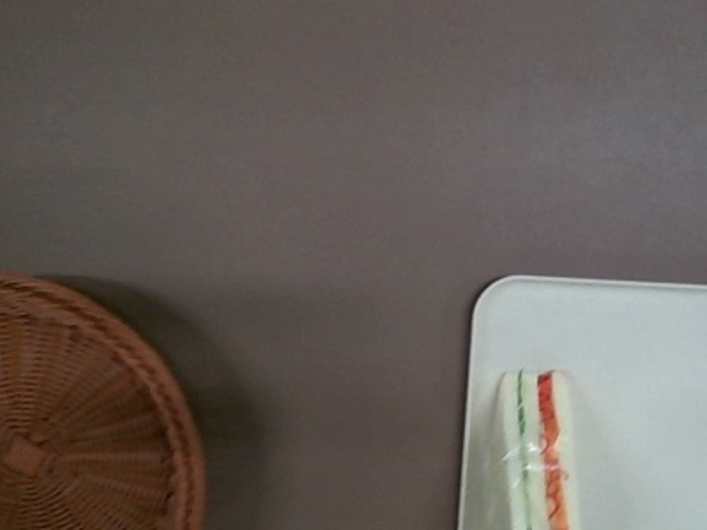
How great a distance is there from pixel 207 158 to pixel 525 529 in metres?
0.354

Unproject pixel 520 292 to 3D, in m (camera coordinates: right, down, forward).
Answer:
(0.127, 0.021, 0.509)

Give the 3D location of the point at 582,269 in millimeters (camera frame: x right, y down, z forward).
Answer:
(173, 3, 506)

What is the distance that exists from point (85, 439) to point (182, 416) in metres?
0.103

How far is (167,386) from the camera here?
0.481m

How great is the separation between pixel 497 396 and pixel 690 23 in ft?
1.008

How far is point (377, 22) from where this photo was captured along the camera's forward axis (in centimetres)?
50.3

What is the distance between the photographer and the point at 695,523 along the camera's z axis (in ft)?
1.686

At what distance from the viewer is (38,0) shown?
20.59 inches

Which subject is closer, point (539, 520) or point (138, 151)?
point (539, 520)

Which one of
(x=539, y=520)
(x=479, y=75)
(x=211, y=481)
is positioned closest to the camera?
(x=539, y=520)

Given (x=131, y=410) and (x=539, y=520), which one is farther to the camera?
(x=131, y=410)

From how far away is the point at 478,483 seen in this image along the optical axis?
52.6 cm

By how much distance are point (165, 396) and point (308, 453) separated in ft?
0.408

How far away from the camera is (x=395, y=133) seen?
509 mm

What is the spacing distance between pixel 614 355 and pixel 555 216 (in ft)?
0.384

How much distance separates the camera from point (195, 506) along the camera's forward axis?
0.487 m

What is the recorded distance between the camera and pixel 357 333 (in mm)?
526

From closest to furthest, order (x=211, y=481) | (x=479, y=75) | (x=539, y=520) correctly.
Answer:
1. (x=539, y=520)
2. (x=479, y=75)
3. (x=211, y=481)

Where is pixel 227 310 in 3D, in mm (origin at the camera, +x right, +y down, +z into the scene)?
(-95, 35, 532)

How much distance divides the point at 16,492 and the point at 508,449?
380 millimetres

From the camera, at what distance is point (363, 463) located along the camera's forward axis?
1.757 ft
